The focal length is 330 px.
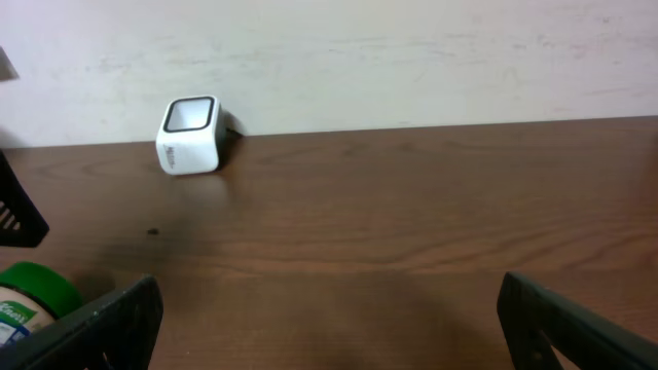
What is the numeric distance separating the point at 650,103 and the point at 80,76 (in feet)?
3.232

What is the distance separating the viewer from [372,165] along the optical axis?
493 millimetres

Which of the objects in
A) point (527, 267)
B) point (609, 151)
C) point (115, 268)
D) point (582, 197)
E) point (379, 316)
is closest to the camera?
point (379, 316)

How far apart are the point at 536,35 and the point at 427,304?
0.473 metres

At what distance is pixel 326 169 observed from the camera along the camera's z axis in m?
0.498

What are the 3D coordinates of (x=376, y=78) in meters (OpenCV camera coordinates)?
(0.086, -0.176, 0.561)

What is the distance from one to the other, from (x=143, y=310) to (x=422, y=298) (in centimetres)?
25.2

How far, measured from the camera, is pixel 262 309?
0.292m

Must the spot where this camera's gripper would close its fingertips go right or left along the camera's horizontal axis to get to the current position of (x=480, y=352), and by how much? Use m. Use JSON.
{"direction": "right", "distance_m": 0.114}

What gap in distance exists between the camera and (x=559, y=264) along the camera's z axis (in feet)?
1.005

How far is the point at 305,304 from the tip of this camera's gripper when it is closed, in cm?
21.2

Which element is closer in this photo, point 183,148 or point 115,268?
point 115,268

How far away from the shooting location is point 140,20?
20.88 inches

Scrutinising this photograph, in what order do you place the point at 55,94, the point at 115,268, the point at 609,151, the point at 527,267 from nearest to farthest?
the point at 527,267, the point at 115,268, the point at 609,151, the point at 55,94

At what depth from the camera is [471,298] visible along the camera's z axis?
283 mm

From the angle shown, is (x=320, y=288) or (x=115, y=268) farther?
(x=115, y=268)

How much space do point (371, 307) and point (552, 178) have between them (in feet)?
1.026

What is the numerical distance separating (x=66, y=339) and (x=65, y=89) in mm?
709

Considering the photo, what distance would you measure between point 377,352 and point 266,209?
227 millimetres

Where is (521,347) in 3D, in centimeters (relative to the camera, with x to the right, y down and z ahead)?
(5.0, 4.2, 8.4)

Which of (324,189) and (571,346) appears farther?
(324,189)

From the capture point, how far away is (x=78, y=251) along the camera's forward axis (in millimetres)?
383

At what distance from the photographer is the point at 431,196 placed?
414mm

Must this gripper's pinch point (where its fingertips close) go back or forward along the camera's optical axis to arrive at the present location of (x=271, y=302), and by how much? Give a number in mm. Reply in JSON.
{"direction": "forward", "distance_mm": 203}

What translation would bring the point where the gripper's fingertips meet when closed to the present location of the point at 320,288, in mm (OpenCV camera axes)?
(-5, 62, 213)

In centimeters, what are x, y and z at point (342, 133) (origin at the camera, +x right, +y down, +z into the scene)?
(3.1, -9.1, 60.6)

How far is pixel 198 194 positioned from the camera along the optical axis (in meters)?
0.466
